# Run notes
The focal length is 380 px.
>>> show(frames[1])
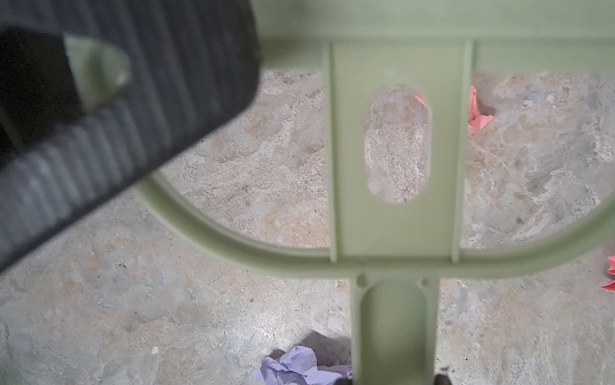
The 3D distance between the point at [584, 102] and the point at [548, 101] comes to 0.025 m.
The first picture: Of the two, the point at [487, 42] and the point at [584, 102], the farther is the point at [584, 102].
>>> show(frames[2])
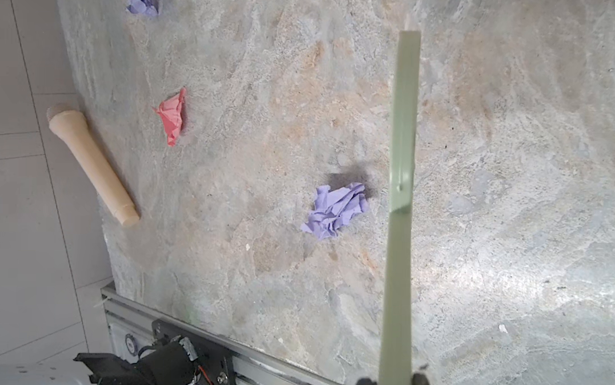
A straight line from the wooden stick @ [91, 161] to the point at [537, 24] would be 0.679 m long.
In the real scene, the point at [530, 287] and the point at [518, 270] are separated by 0.014 m, point to point.
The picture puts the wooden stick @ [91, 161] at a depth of 0.696 m.
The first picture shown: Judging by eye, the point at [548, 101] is 0.258 m from the camera.
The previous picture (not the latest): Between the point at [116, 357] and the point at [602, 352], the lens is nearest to the point at [602, 352].
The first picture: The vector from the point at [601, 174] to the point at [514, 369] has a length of 0.152 m.
